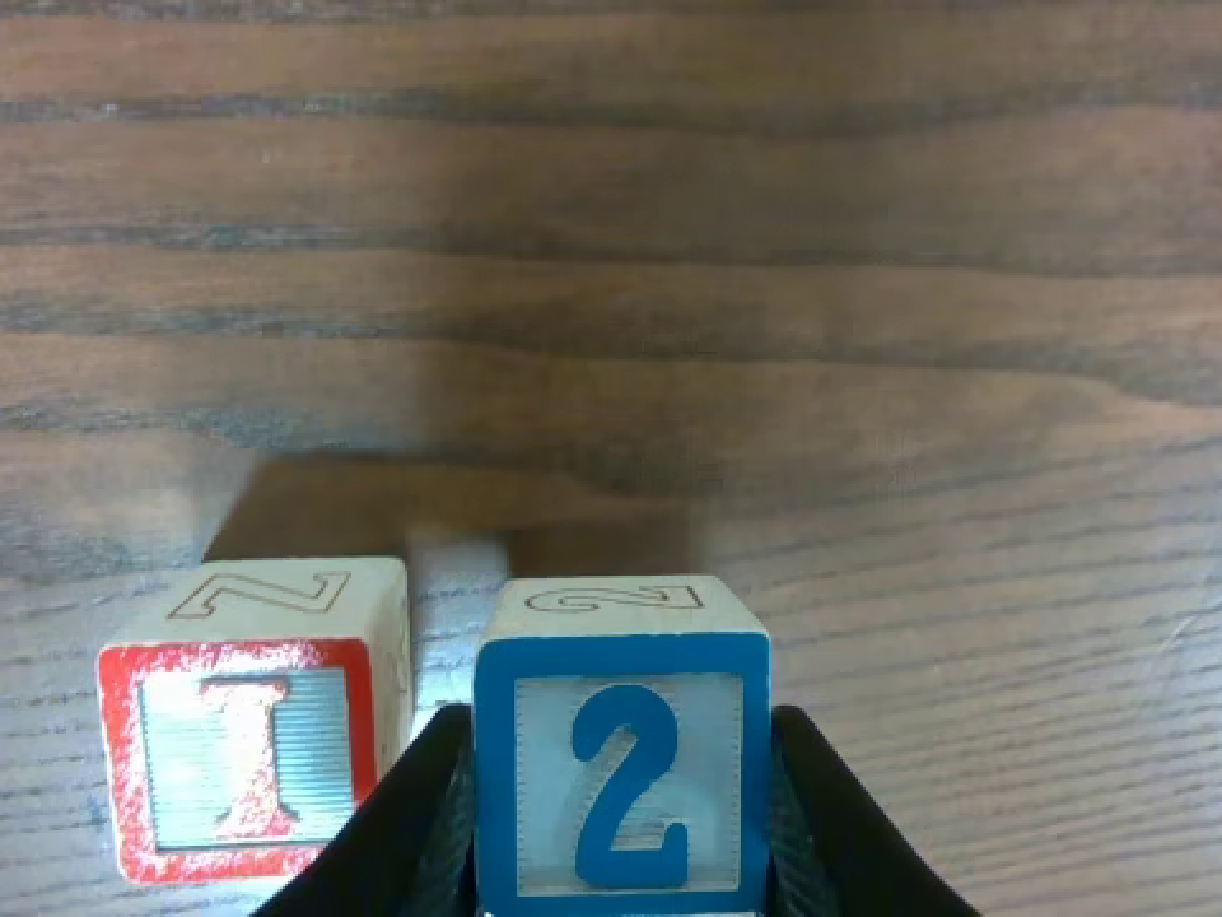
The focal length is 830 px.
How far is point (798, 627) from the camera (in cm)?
13.1
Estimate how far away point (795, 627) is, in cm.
13.1
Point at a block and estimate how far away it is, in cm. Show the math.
Position in the image: (622, 671)
Endpoints: (477, 748), (767, 743)
Size in the image = sqrt((767 - 477)^2 + (748 - 743)^2) = 290 px
Actual size: about 2.8 cm
Depth = focal length * actual size / size in the image = 830 * 2.8 / 290 = 8.0 cm
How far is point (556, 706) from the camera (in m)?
0.079
